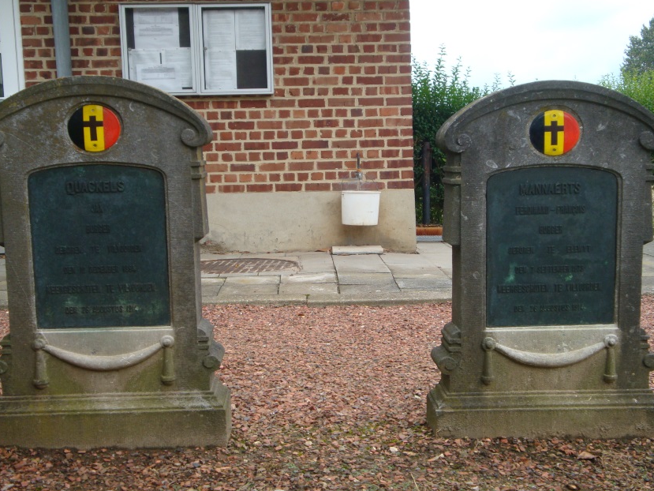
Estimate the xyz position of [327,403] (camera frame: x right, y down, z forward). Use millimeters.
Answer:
(0, 867, 3944)

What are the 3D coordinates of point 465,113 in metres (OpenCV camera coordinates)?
(0.63, -0.60, 3.27)

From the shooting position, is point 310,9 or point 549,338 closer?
point 549,338

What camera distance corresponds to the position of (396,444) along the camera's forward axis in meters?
3.41

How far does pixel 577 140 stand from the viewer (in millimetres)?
3351

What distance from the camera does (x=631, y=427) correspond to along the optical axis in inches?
137

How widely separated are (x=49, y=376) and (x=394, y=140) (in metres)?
6.29

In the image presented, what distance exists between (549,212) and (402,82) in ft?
19.2

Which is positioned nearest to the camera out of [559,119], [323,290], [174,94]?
[559,119]

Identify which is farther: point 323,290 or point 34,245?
point 323,290

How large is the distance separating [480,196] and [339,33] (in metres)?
6.01

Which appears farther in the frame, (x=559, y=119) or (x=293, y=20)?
(x=293, y=20)

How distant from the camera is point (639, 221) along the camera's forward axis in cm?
343

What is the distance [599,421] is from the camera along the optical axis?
3468 millimetres

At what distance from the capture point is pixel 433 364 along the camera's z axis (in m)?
4.65

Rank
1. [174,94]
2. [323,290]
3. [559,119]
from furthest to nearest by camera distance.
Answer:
[174,94] > [323,290] > [559,119]

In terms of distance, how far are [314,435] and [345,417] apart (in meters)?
0.27

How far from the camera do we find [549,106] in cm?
333

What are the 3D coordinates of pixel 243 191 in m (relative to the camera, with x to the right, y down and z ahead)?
(-1.05, -0.68, 9.00)

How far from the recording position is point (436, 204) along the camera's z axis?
12.4m

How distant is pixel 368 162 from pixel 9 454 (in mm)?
6337

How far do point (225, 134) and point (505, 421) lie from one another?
20.4 feet

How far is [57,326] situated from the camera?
342 cm
